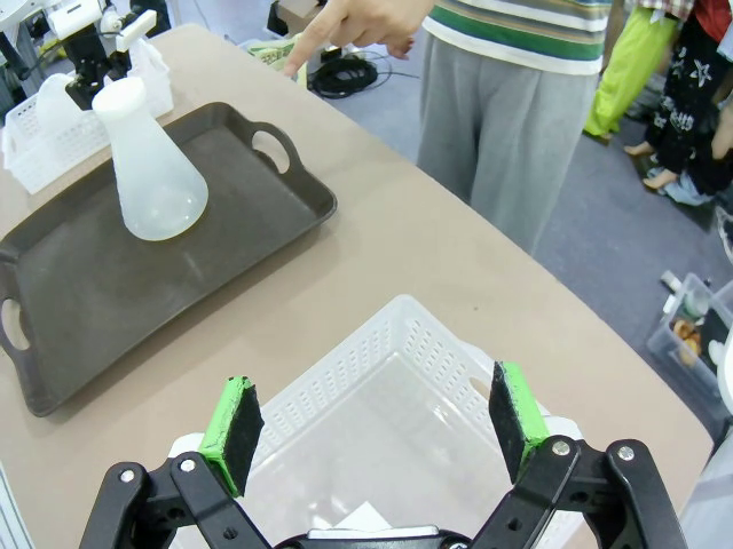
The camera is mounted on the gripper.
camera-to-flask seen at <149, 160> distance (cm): 35
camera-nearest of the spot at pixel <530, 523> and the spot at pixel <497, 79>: spot at pixel <530, 523>
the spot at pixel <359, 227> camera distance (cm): 44
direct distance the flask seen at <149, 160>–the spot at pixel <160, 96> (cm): 26
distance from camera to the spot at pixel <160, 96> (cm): 53
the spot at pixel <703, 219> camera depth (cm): 169
